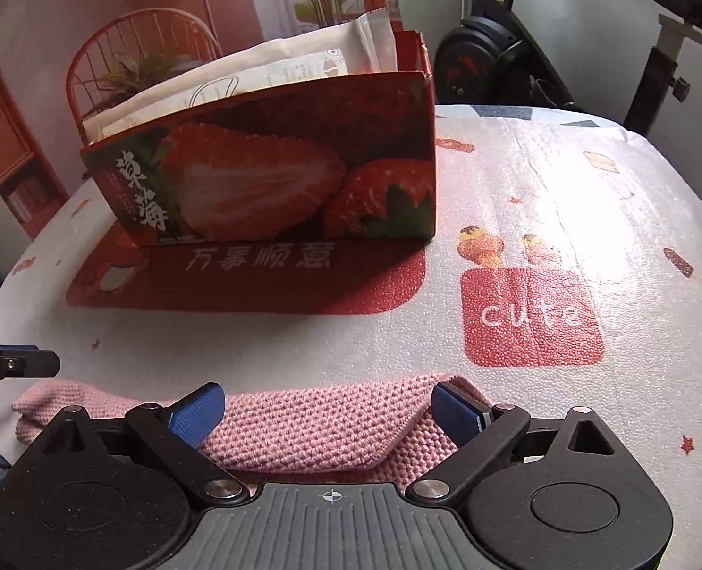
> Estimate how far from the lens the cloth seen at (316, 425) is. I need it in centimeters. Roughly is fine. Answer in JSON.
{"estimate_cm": 13}
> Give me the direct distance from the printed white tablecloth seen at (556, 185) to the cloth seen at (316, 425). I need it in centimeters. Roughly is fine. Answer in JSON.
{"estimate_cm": 31}
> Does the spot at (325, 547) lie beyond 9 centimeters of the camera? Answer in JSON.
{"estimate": false}
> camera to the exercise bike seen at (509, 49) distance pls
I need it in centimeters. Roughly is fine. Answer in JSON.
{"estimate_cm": 75}
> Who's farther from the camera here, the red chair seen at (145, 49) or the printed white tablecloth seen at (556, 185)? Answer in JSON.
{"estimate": "red chair"}
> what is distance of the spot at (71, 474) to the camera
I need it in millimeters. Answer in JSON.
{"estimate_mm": 45}
